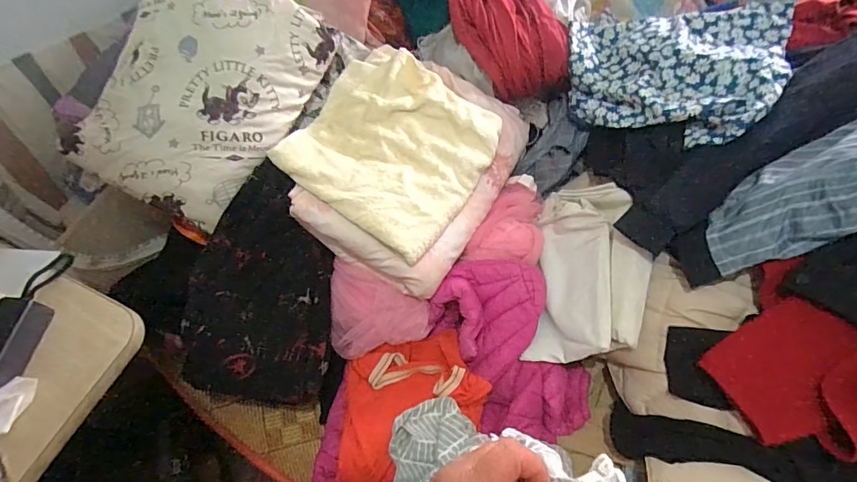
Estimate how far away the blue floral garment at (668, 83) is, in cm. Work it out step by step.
Endpoints: (567, 93), (792, 70)
True span ≈ 42.8 cm
Span in the image = √((792 − 567)² + (93 − 70)²) = 226 px
Focal length ≈ 440 px
Distance = focal length × true span ÷ span in the image = 440 × 42.8 ÷ 226 = 83.3 cm
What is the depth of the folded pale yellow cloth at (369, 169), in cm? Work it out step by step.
Endpoints: (331, 87), (473, 191)
True span ≈ 33.1 cm
Span in the image = √((473 − 331)² + (191 − 87)²) = 176 px
Distance = focal length × true span ÷ span in the image = 440 × 33.1 ÷ 176 = 82.8 cm
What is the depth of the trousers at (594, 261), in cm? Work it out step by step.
Endpoints: (603, 183), (580, 360)
True span ≈ 32.5 cm
Span in the image = √((603 − 580)² + (360 − 183)²) = 178 px
Distance = focal length × true span ÷ span in the image = 440 × 32.5 ÷ 178 = 80.3 cm
